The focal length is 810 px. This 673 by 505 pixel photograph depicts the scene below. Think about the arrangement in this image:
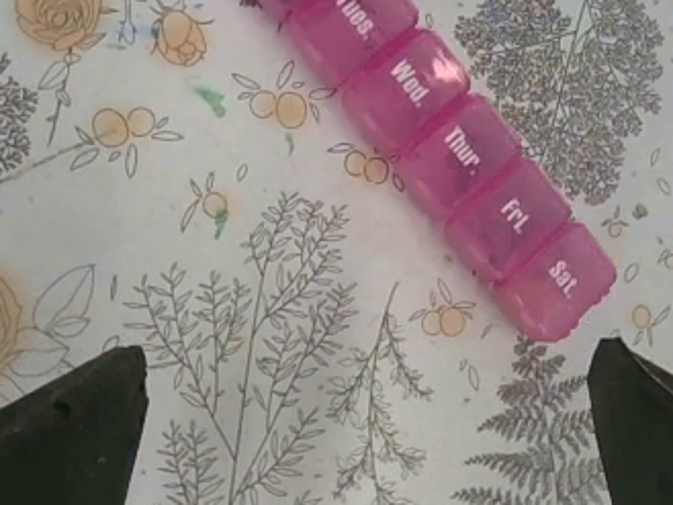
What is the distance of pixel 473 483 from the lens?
0.939ft

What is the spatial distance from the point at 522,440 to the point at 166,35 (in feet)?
0.62

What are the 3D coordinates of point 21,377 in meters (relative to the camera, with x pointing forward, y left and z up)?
(0.254, 0.098, -0.039)

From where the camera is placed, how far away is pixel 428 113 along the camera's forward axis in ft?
0.89

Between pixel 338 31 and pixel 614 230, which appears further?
pixel 614 230

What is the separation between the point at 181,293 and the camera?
26.8cm

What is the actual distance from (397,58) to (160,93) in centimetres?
8.0

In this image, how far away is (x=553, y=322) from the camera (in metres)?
0.27

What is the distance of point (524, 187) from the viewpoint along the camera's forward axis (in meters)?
0.27

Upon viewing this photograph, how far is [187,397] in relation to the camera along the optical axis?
0.27 meters

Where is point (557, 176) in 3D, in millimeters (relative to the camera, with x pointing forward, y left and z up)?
(304, -85, 29)

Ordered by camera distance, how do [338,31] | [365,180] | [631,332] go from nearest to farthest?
[338,31], [365,180], [631,332]

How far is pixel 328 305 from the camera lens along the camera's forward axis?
27.9 cm

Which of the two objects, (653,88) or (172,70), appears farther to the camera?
(653,88)

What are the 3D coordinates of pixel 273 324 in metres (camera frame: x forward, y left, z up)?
(0.274, 0.021, -0.024)

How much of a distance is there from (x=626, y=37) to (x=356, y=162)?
12.6 centimetres

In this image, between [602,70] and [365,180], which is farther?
[602,70]

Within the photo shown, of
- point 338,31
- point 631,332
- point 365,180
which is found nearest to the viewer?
point 338,31

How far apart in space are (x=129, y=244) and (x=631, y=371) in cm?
18.1

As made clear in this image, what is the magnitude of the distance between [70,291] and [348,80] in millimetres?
113

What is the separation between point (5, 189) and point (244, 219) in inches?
2.98

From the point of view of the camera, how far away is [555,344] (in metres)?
0.30

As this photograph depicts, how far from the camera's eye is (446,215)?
27.4 cm
